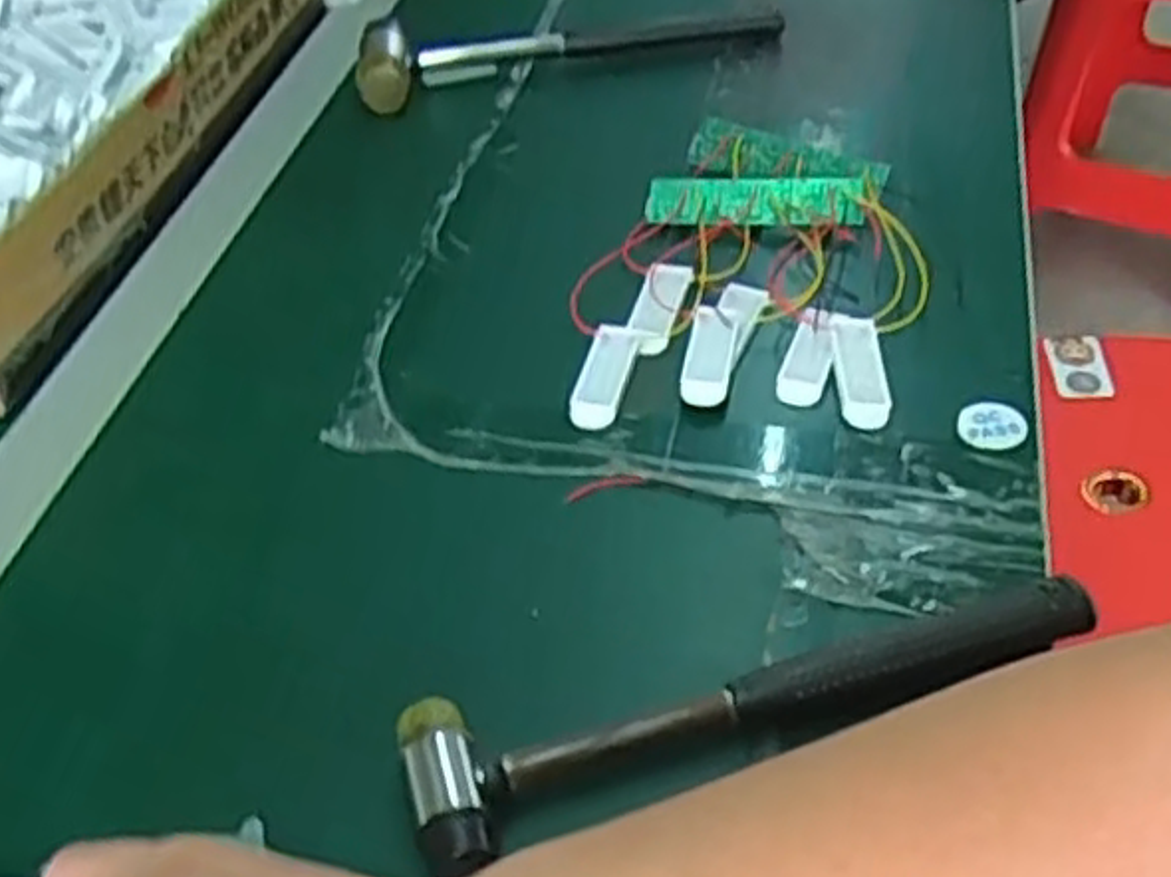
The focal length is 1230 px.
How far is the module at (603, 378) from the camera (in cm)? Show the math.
Edge pixels: (621, 325), (585, 430)
Real size ≈ 4.9 cm
Size in pixels = √((621 − 585)² + (430 − 325)²) = 111 px
Depth = focal length × real size ÷ size in pixels = 1230 × 4.9 ÷ 111 = 54.3 cm
